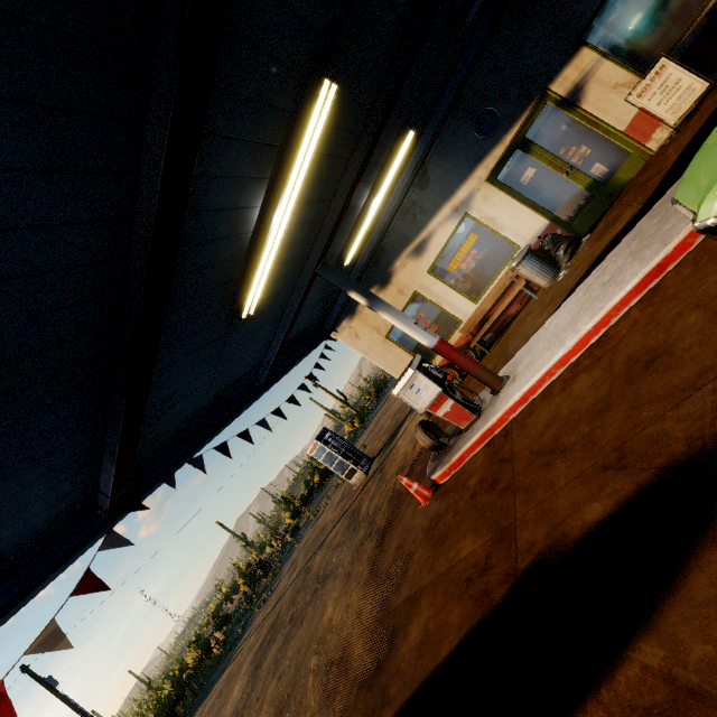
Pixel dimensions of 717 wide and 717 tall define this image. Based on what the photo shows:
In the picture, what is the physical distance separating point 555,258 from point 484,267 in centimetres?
160

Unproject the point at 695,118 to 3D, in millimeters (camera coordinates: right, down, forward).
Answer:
(5946, -4244, 6332)

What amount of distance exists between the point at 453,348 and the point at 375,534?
507 centimetres

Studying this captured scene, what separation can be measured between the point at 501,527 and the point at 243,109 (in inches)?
195

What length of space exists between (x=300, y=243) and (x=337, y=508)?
47.5 ft

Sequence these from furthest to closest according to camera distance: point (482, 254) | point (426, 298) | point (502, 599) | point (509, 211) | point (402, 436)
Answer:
point (402, 436)
point (426, 298)
point (482, 254)
point (509, 211)
point (502, 599)

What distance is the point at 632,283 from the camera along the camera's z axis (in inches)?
172

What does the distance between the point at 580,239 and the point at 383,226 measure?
180 inches

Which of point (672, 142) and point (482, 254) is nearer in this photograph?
point (672, 142)

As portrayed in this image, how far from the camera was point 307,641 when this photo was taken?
8.32 metres

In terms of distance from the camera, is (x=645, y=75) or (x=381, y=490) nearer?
(x=645, y=75)

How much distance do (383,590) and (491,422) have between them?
3419 mm

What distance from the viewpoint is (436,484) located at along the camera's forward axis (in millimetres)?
6926

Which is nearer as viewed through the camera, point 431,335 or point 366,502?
point 431,335

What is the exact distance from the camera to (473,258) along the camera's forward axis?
9109 millimetres

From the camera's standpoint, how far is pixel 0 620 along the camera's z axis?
12.4ft

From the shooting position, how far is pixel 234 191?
350 cm

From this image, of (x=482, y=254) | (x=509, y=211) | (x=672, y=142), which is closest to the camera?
(x=672, y=142)

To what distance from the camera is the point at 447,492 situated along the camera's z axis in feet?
20.3

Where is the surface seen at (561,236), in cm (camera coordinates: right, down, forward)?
(448, -268, 790)

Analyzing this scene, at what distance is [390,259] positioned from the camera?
32.1 feet

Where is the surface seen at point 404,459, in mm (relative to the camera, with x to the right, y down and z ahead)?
(1367, 2981, 10539)

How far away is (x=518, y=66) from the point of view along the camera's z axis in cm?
728
